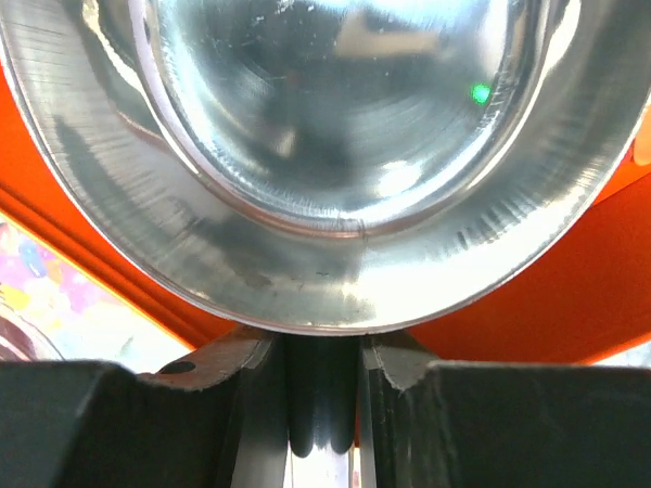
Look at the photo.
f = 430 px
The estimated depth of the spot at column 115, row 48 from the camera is 0.099 m.
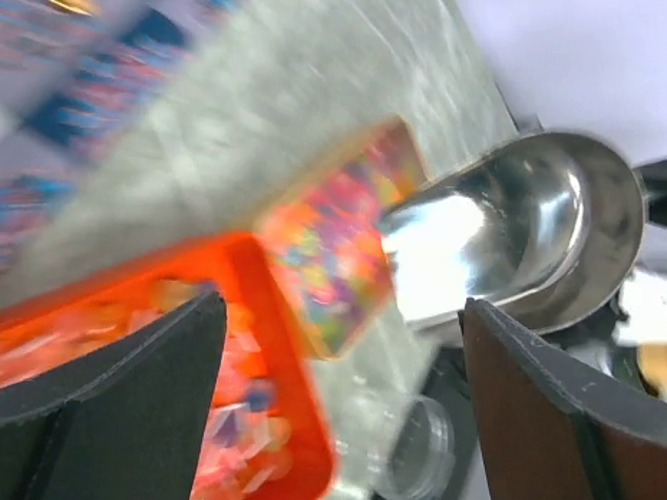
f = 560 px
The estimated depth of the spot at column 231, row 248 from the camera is 0.367 m.
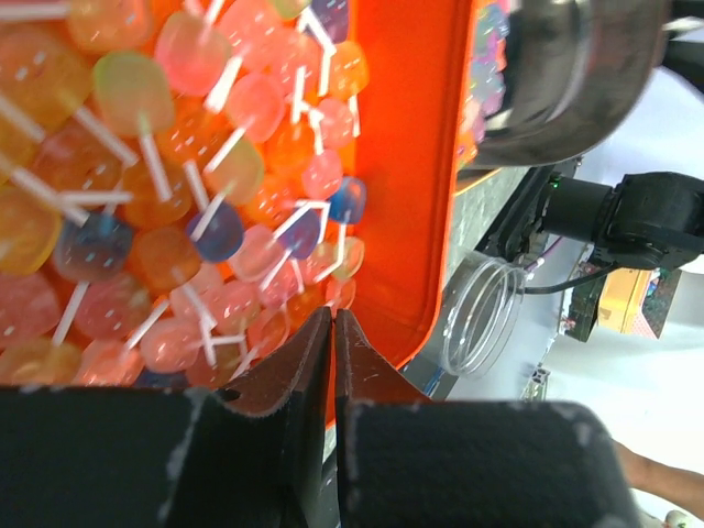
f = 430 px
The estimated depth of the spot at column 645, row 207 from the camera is 0.390 m.
